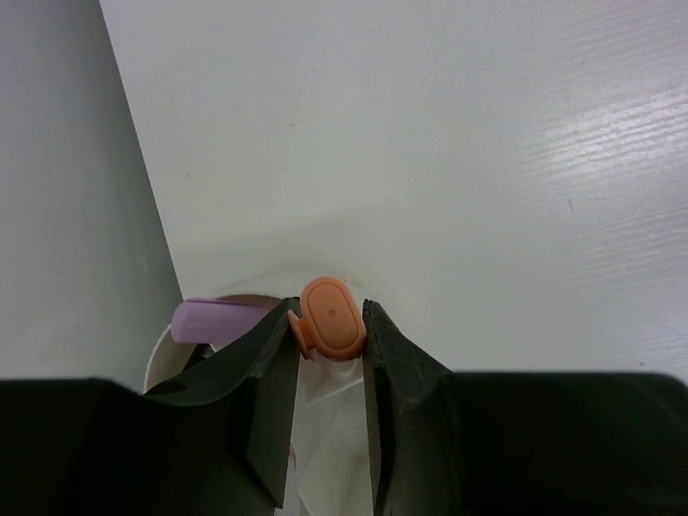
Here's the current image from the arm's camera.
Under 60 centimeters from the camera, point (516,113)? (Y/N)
Y
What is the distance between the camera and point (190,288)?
roughly 33.1 centimeters
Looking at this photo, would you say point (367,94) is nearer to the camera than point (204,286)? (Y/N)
Y
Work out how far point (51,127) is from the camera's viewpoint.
roughly 34.2 centimeters
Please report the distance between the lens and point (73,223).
roughly 34.7 centimeters
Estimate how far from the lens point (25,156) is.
roughly 32.2 centimeters
